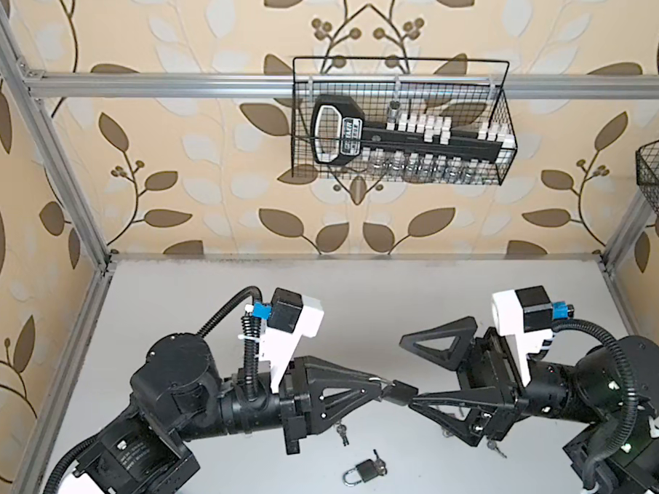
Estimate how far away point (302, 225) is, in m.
1.202
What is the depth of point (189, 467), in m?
0.491
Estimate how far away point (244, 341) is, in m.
0.491
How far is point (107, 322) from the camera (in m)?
1.147
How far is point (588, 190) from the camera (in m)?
1.119
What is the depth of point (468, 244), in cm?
123.9
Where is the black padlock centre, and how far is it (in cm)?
(370, 468), 90.6 cm
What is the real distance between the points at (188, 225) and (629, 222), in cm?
97.0
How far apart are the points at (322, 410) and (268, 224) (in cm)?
74.2
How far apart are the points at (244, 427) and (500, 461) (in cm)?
58.2
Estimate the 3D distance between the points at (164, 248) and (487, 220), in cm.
74.9
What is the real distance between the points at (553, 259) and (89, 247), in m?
1.070
